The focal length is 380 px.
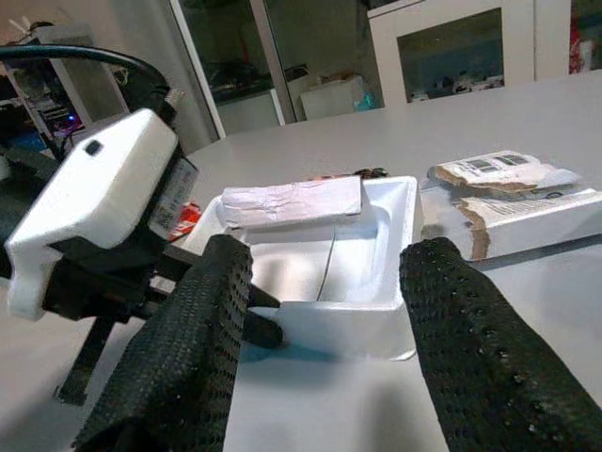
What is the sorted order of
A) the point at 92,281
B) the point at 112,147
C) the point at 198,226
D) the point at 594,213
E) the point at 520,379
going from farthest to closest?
the point at 198,226
the point at 594,213
the point at 92,281
the point at 112,147
the point at 520,379

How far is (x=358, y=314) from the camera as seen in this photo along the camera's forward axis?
0.534 ft

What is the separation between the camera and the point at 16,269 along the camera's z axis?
0.387 feet

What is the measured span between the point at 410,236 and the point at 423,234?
0.048 metres

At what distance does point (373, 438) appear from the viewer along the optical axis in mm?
139

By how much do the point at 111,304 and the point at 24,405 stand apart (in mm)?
116

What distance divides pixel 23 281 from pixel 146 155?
59mm

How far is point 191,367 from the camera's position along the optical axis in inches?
2.29

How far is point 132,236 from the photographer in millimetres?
107

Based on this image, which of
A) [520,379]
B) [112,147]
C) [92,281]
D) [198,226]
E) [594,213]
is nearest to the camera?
[520,379]

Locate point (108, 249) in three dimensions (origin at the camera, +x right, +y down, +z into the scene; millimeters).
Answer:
(-54, 7, 107)

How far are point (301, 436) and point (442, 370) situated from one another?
0.094m

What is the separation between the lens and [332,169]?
44.9 centimetres

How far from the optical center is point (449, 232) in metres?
0.239

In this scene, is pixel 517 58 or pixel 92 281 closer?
pixel 92 281

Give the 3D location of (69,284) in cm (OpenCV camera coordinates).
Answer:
(-8.5, 2.3, 13.8)

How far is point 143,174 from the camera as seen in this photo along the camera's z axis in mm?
109

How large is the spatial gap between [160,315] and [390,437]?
11.1 cm

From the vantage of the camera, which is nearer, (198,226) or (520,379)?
(520,379)

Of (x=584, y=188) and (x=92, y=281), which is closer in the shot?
(x=92, y=281)

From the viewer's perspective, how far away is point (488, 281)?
0.076 m

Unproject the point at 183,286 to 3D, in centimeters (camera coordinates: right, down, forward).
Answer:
(-2.2, 1.2, 7.3)

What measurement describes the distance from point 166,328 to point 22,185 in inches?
4.53
